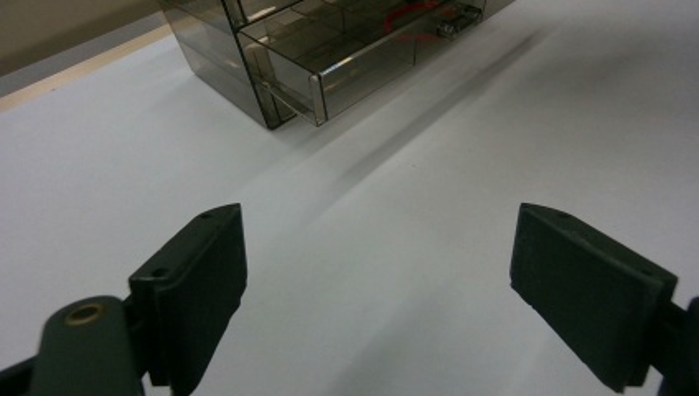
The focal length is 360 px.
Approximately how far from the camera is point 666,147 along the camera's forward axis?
199mm

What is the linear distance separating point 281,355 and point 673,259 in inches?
6.86

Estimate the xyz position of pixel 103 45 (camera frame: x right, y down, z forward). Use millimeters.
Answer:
(-598, -371, 863)

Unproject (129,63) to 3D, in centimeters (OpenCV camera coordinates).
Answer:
(-22.2, -13.6, 36.1)

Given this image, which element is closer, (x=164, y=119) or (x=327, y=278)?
(x=327, y=278)

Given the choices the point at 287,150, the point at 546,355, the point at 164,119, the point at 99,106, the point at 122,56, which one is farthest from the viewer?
the point at 122,56

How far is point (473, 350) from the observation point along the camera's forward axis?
0.459 ft

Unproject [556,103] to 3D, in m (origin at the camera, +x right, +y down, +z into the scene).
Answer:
(0.140, -0.063, 0.237)

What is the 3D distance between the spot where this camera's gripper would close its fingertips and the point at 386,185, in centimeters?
9.5

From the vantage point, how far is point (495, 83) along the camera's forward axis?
0.26 metres

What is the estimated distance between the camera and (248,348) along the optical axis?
15.3 cm

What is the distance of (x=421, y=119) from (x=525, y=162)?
0.07 m

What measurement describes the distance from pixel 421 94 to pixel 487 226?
0.12 meters

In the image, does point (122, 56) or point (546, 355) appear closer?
point (546, 355)

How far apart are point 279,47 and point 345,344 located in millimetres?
179

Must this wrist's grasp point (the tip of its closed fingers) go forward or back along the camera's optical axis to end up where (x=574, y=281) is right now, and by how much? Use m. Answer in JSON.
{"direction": "back", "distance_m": 0.039}

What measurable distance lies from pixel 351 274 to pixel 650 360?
0.12 m

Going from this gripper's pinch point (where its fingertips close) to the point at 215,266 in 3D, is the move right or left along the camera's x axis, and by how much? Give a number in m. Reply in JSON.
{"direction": "left", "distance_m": 0.040}

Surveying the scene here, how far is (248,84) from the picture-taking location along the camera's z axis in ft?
0.77

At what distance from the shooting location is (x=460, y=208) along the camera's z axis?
0.19 meters

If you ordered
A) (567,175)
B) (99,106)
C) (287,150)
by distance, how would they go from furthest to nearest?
1. (99,106)
2. (287,150)
3. (567,175)

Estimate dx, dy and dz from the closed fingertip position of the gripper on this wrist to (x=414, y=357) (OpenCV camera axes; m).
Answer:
(0.016, 0.057, 0.029)

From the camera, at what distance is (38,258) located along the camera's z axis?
20.2 cm

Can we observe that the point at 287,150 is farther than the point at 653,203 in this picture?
Yes

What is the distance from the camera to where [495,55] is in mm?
287

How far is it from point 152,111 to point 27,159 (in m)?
0.10

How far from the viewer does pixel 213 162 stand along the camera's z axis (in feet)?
0.79
